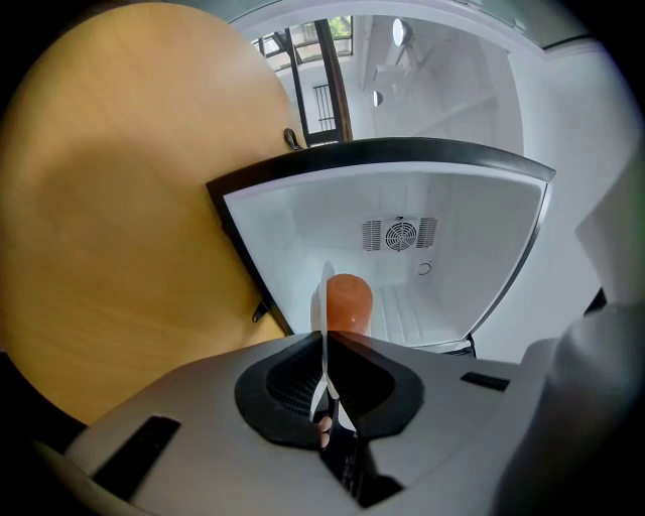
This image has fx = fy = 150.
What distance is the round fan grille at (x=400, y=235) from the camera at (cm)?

That's 36.5 cm.

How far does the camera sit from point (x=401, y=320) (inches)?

The camera is 13.9 in from point (x=401, y=320).

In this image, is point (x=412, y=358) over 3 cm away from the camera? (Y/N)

Y.

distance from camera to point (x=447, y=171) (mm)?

Its depth is about 109 mm.

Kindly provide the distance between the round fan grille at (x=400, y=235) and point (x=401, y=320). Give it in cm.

Looks like 22.3 cm.

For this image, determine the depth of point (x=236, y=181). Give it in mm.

Somewhere near 137 mm.

